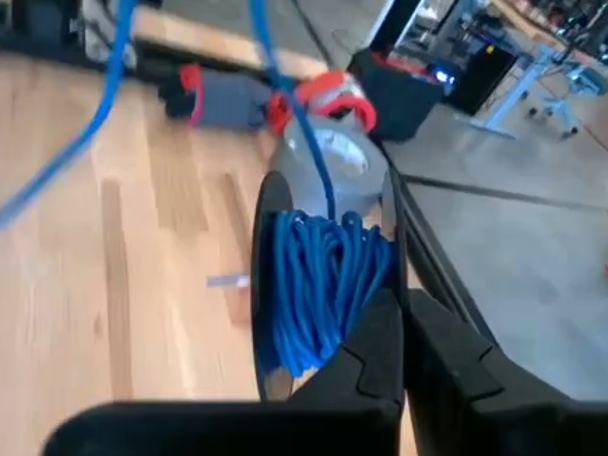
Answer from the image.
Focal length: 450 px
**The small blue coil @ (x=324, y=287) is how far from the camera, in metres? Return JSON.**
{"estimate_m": 0.12}

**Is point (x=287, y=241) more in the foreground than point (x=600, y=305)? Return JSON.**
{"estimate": true}

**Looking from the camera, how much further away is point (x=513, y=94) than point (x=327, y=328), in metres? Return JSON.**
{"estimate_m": 3.09}

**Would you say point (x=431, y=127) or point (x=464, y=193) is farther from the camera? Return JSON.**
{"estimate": "point (x=431, y=127)"}

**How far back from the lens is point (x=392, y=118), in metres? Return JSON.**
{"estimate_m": 2.47}

